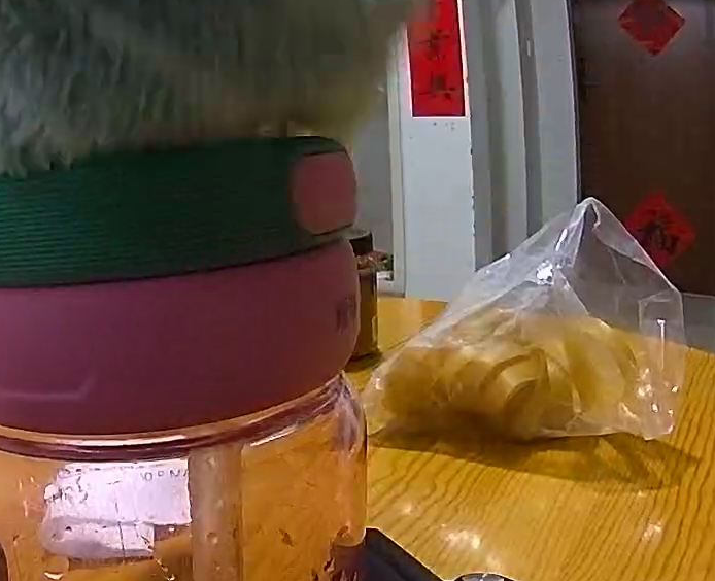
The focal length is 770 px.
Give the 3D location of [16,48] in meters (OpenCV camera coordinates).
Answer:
(-0.035, -0.027, 0.073)

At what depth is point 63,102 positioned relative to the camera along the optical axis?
7.6cm

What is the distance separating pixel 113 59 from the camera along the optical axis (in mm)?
76

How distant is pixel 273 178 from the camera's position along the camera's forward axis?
3.54 inches

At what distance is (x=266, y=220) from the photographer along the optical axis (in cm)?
9.0

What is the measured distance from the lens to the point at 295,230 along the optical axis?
93 mm

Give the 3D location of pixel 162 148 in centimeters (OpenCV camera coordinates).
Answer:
(-2.1, -1.6, 8.2)

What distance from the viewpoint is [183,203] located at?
0.084 m

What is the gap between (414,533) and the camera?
1.031 ft

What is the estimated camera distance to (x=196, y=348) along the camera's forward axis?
0.291ft

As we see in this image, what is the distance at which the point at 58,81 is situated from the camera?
7.5 centimetres
